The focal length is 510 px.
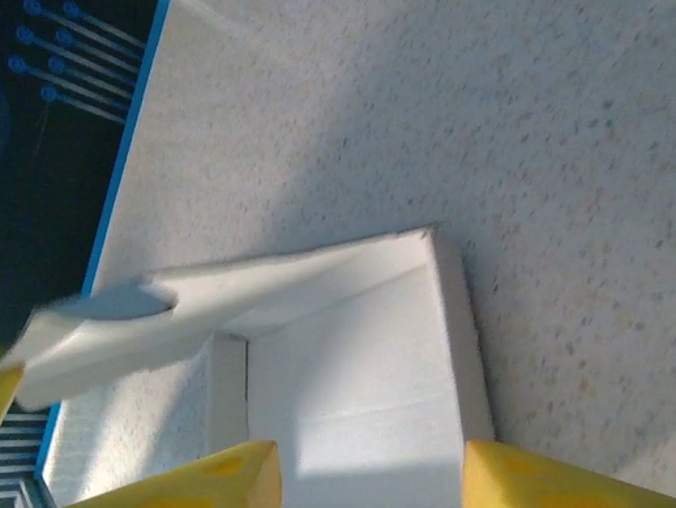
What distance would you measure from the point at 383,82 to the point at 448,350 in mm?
193

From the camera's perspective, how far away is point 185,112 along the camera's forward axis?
559 mm

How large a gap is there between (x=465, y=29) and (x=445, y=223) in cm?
11.3

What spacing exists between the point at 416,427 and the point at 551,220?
0.392 ft

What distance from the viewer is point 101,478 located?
521 mm

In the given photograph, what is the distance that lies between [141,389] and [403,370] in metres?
0.329

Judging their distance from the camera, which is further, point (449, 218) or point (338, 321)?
point (338, 321)

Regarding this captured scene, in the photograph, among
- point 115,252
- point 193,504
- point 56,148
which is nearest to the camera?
point 193,504

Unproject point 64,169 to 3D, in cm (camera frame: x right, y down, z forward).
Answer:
(-36.4, -11.2, 70.1)

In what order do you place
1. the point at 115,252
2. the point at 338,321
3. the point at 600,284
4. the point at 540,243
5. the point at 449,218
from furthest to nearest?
the point at 115,252
the point at 338,321
the point at 449,218
the point at 540,243
the point at 600,284

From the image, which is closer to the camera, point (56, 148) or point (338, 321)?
point (338, 321)

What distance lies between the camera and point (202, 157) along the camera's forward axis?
50.5cm

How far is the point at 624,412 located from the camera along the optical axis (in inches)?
7.22

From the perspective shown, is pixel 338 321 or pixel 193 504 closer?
pixel 193 504

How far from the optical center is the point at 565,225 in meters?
0.217

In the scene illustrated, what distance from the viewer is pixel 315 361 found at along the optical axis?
1.045ft

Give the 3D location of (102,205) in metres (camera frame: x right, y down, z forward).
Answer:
(-0.331, -0.067, 0.738)

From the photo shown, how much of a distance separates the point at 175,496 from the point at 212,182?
43.0 centimetres

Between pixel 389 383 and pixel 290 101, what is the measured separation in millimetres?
242

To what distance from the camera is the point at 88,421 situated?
1.909 ft

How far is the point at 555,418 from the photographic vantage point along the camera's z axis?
0.202 meters

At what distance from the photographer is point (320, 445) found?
0.980 feet

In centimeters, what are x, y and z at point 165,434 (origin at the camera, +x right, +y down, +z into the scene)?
(-14.9, 15.6, 44.2)
